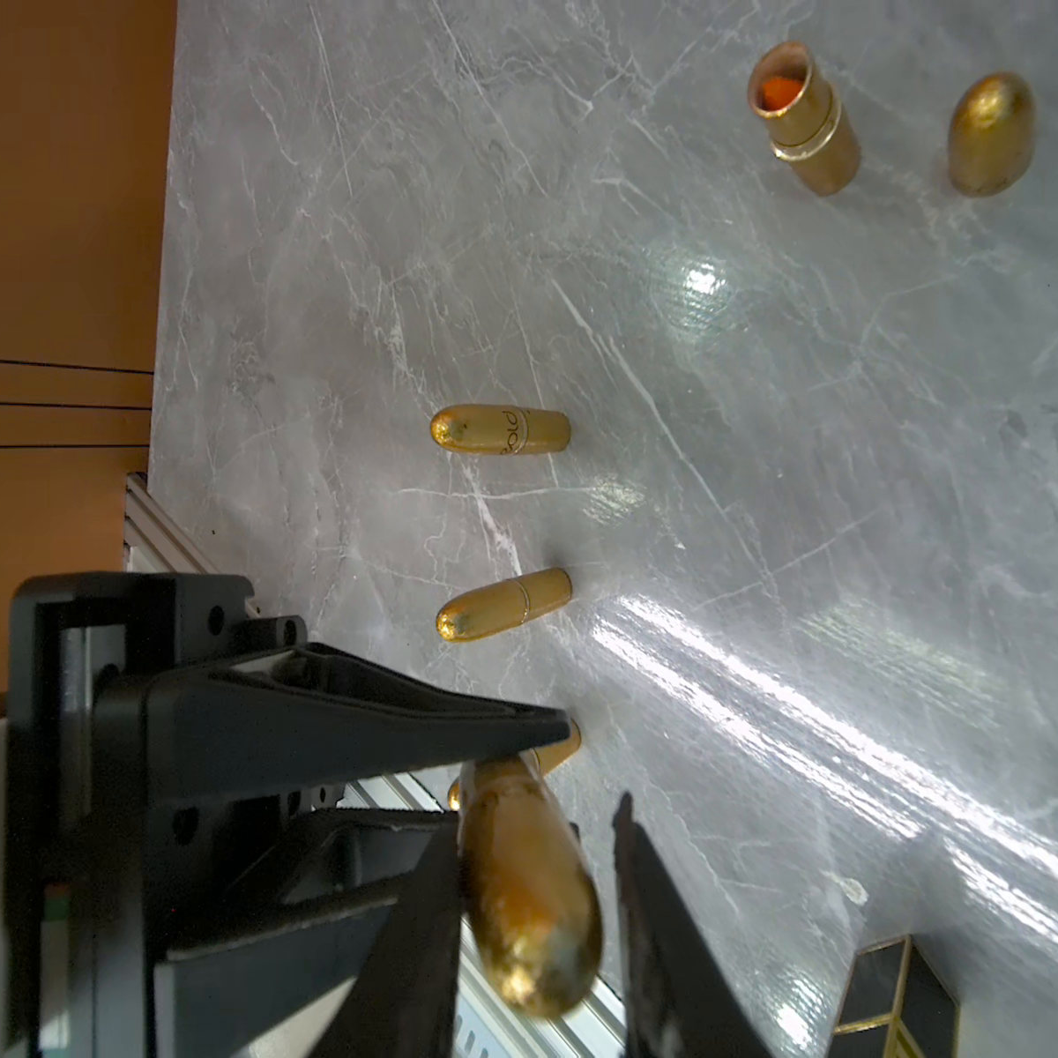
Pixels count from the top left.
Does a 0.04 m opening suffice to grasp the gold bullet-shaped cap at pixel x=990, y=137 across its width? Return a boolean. true
